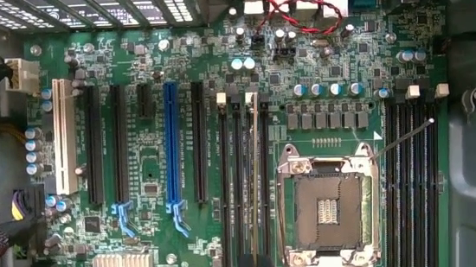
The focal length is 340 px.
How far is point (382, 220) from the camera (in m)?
0.258
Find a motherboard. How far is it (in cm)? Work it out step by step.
Pixel: (189, 149)
Endpoints: (28, 171), (446, 161)
Apparent size = √((446 − 28)² + (171 − 161)²) = 418 px
True size ≈ 31.7 cm
Depth = focal length × true size ÷ apparent size = 340 × 31.7 ÷ 418 = 25.8 cm
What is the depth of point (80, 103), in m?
0.262
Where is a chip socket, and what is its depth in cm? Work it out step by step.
Pixel: (329, 225)
Endpoints: (328, 174), (328, 251)
Apparent size = 251 − 174 = 77 px
True size ≈ 5.8 cm
Depth = focal length × true size ÷ apparent size = 340 × 5.8 ÷ 77 = 25.6 cm
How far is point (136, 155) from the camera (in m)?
0.264
